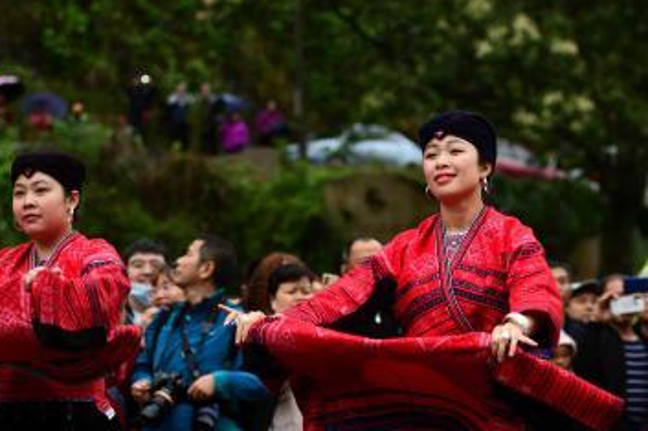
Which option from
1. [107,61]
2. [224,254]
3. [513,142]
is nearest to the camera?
[224,254]

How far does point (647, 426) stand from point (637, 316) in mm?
599

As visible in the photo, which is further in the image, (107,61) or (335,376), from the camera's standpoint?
(107,61)

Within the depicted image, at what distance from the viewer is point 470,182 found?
6.32 metres

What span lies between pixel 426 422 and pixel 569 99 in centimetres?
1400

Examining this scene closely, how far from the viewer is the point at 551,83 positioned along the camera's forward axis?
65.5 feet

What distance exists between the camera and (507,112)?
66.6ft

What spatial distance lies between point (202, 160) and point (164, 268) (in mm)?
11377

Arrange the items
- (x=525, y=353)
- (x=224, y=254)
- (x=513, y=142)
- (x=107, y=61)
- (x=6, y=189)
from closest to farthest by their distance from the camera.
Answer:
1. (x=525, y=353)
2. (x=224, y=254)
3. (x=6, y=189)
4. (x=513, y=142)
5. (x=107, y=61)

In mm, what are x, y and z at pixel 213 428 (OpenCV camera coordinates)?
(-464, 898, 8261)

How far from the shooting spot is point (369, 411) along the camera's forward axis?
6140mm

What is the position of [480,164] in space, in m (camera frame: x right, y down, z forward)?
(0.51, -0.17, 6.41)

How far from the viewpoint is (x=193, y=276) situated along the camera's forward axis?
27.4 feet

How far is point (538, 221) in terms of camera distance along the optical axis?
21732 millimetres

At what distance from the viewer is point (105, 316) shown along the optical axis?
236 inches

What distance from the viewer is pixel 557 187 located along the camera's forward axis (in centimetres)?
2193

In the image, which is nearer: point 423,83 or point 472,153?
point 472,153

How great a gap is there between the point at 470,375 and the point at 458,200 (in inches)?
27.3

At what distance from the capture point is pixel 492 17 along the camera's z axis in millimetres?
19975

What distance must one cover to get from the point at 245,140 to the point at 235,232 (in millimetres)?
3121

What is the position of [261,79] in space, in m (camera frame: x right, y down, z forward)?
(-0.92, -2.01, 29.12)

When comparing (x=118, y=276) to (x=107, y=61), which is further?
(x=107, y=61)

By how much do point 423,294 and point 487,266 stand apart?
0.23 meters
